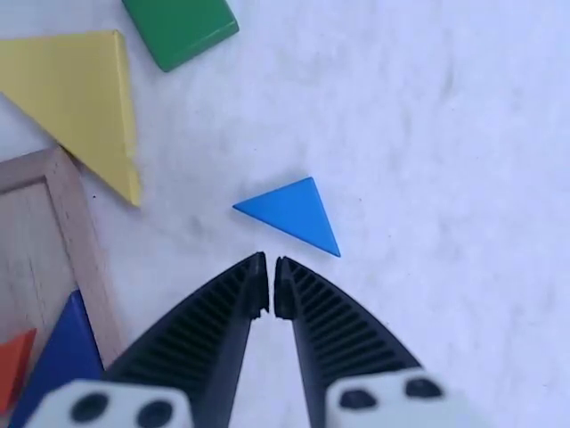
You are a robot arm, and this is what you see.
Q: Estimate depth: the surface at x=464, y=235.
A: About 168 millimetres.
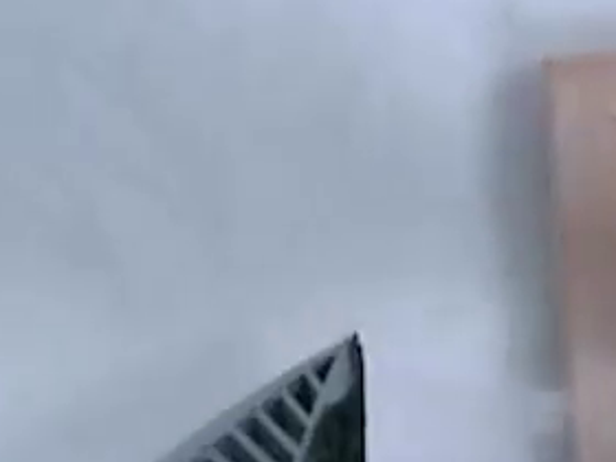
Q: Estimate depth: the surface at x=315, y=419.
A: About 108 millimetres.
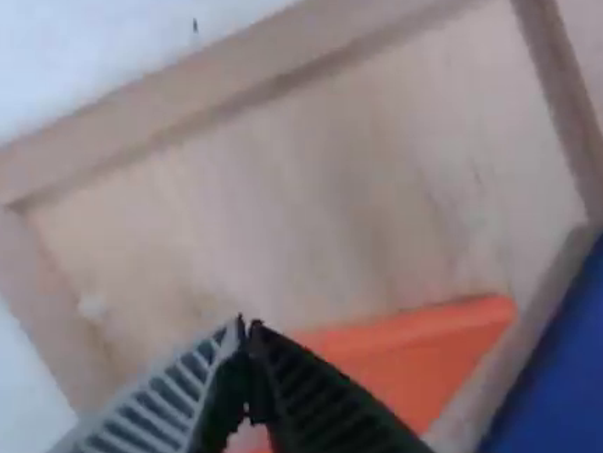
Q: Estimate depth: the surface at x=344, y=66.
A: About 116 millimetres.
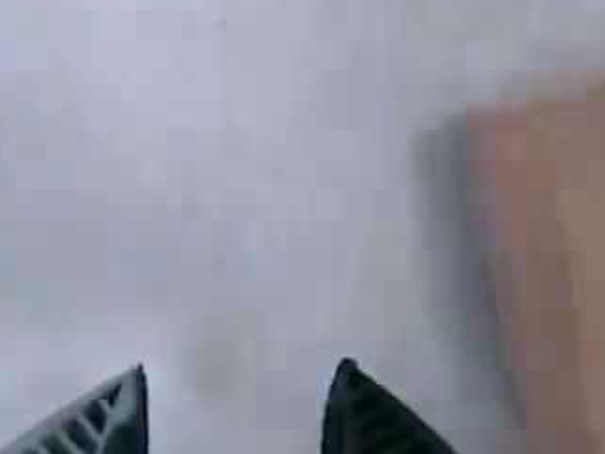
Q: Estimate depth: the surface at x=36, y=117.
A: About 121 millimetres.
